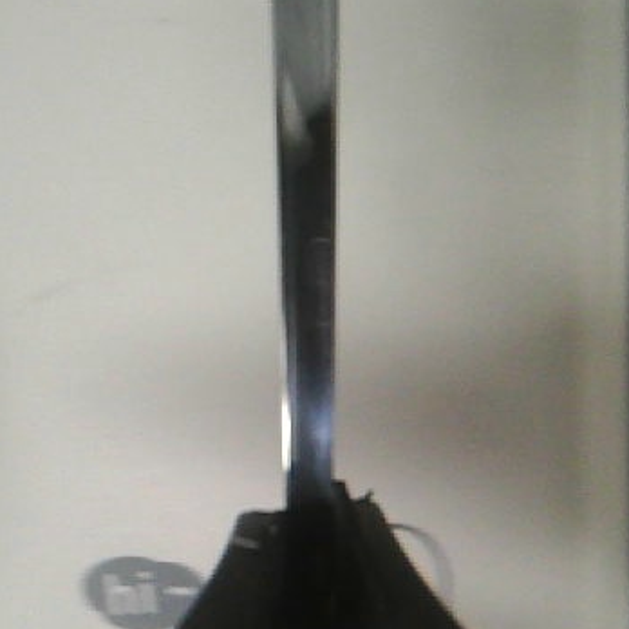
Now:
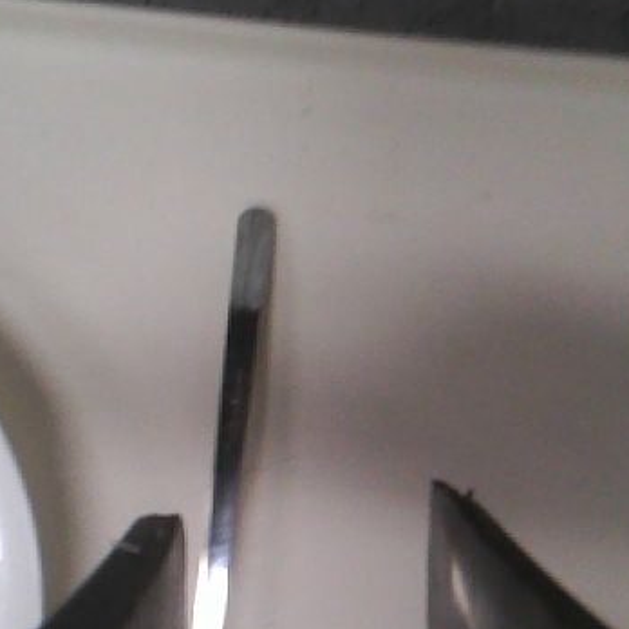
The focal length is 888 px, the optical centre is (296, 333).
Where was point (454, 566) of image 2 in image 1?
on the gripper
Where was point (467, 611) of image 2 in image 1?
on the gripper
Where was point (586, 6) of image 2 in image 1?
out of view
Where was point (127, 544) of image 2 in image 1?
on the gripper
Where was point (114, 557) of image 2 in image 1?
on the gripper
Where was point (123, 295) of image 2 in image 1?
out of view
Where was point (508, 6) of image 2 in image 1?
out of view
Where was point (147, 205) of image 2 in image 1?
out of view
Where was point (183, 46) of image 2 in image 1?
out of view
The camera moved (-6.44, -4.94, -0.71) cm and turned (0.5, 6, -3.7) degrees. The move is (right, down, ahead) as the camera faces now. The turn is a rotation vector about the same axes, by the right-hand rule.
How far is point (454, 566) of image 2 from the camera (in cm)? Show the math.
Same point in image 1: it moves with the camera, so can't triangulate
Estimated depth ≈ 10.2 cm
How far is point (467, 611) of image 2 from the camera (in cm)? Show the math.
Same point in image 1: it moves with the camera, so can't triangulate
Estimated depth ≈ 9.7 cm
